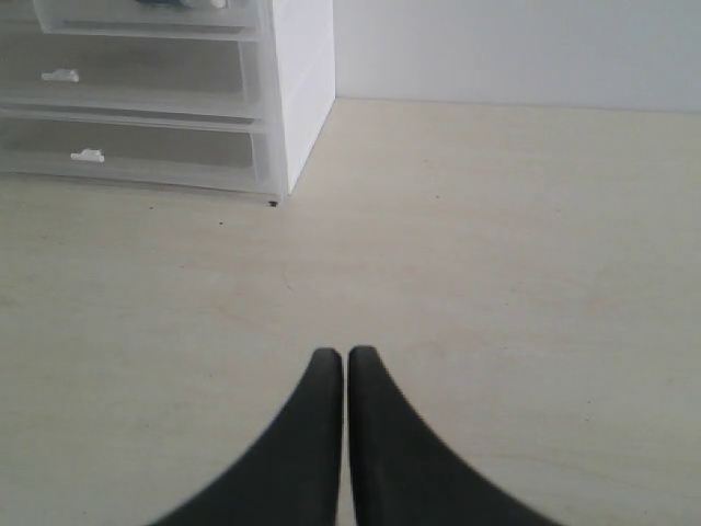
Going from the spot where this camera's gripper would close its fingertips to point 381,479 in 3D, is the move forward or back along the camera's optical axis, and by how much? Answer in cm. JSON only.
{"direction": "back", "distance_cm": 5.1}

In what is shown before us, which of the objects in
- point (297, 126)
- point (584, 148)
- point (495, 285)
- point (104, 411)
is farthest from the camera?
point (584, 148)

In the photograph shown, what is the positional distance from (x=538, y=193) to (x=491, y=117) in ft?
0.54

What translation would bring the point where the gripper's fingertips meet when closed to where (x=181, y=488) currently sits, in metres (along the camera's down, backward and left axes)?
(0.094, -0.156, 0.084)

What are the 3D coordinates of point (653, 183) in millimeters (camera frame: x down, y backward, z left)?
(-52, -504, -281)

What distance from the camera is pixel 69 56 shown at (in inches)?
17.65

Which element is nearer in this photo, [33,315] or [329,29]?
[33,315]

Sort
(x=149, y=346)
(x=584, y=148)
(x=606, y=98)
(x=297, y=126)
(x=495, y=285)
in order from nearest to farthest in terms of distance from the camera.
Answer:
(x=149, y=346), (x=495, y=285), (x=297, y=126), (x=584, y=148), (x=606, y=98)

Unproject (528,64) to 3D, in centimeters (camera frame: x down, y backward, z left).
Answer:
(-19.9, -61.4, -20.3)

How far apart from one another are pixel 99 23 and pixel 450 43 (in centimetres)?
36.7

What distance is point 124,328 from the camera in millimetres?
366

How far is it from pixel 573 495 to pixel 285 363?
0.17 m

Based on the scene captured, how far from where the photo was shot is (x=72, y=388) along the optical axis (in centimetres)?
32.7

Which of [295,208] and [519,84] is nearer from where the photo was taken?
[295,208]

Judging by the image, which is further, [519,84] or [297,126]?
[519,84]

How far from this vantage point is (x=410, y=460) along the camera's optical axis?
74mm

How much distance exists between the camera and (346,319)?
14.53 inches

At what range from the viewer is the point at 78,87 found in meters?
0.46

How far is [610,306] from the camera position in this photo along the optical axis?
0.38 m

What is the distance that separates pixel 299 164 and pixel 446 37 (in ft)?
0.79

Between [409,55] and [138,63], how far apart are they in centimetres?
31.4

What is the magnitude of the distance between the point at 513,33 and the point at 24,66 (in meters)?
0.48

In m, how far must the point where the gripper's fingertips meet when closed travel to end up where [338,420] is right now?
0.03

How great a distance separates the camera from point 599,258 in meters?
0.42

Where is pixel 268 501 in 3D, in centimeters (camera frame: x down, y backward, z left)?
(3.0, -6.3, 0.9)

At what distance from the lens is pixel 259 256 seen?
425 mm

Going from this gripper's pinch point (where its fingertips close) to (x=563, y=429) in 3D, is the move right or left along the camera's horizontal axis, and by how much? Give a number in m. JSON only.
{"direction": "right", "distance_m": 0.119}
